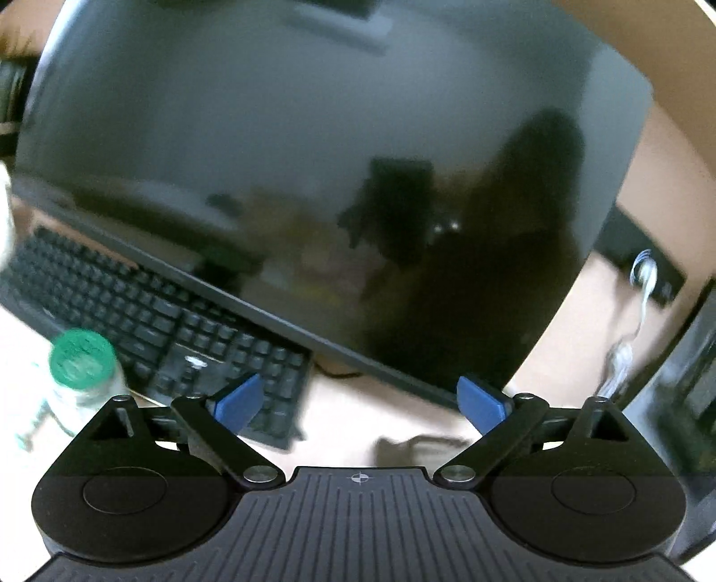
Where along the depth axis is pixel (x=307, y=151), counting from the camera?
Answer:
23.0 centimetres.
In three-dimensional space, how far apart are pixel (x=476, y=286) and pixel (x=307, y=151)?
Answer:
17.0 centimetres.
Please report the distance between the lens and pixel (x=323, y=224).
Answer:
24.9 centimetres.
Estimate depth: pixel (x=252, y=353).
Answer:
29.4 centimetres.
Judging from the image, how far is pixel (x=193, y=198) from pixel (x=189, y=264)?
Answer:
5.8 centimetres.
